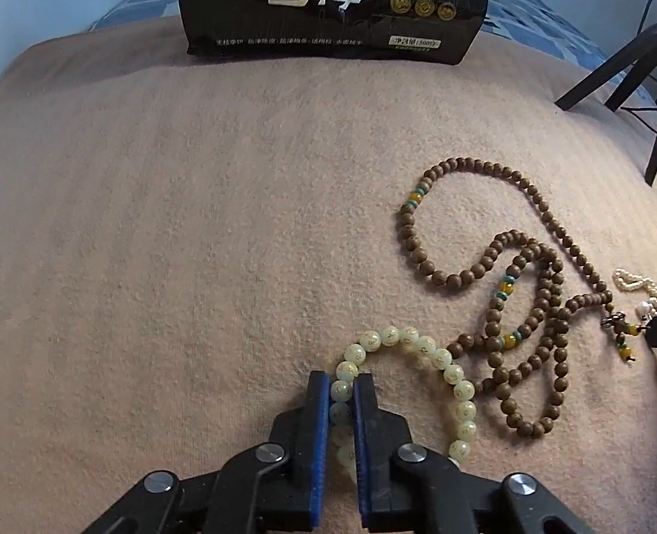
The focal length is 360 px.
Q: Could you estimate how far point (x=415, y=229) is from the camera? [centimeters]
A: 16.3 cm
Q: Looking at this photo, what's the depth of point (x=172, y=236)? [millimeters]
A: 149 mm
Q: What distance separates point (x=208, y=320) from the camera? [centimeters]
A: 13.2 cm
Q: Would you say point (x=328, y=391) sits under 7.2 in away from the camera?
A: yes
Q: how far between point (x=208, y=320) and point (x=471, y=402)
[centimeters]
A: 10.7 cm
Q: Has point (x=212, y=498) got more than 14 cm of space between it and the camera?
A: no
